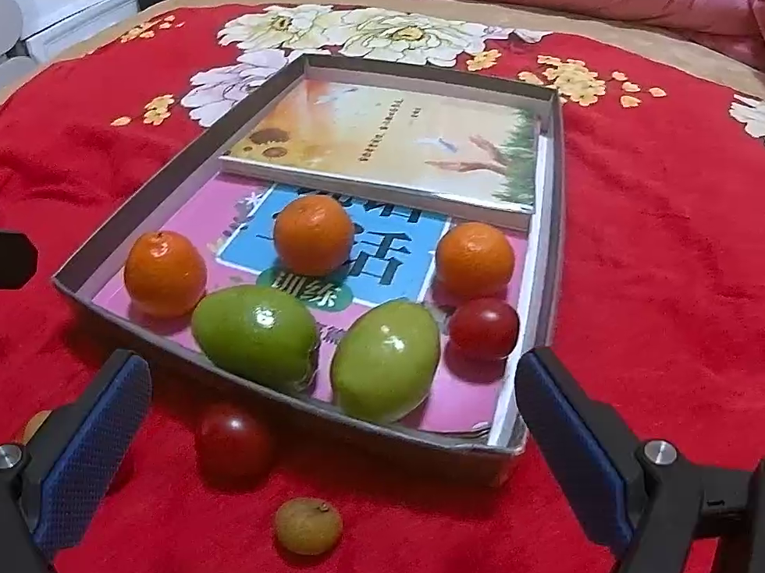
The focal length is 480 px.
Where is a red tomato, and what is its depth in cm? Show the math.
Location: (482, 326)
Edges: (484, 298), (484, 358)
Size in the image = 358 - 298 = 60 px
Real size ≈ 2.5 cm
Depth = focal length · real size / size in the image = 480 · 2.5 / 60 = 20.0 cm
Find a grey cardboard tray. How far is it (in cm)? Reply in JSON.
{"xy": [473, 459], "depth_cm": 14.2}
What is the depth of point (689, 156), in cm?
29.0
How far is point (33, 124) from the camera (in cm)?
40.0
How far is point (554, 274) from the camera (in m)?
0.197
